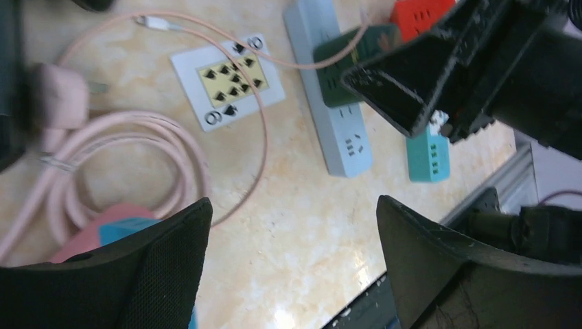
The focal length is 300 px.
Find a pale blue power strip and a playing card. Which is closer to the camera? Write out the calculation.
Pale blue power strip: pixel (311, 25), depth ≈ 27.4 cm
Playing card: pixel (217, 87), depth ≈ 24.5 cm
Depths: 24.5 < 27.4
Closer to the camera: playing card
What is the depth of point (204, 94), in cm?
23.8
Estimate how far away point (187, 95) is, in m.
0.230
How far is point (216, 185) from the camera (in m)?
0.245
